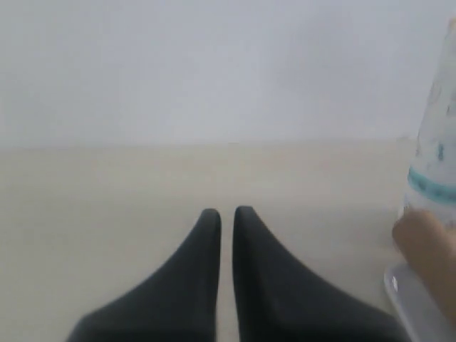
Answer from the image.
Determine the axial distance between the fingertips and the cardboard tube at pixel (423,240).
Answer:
Roughly 19.5 cm ahead of the tips.
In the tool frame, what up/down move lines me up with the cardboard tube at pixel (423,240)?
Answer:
The gripper should go 12.8 cm down.
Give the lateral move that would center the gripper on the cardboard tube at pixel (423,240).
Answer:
I'd say 19.1 cm to the right.
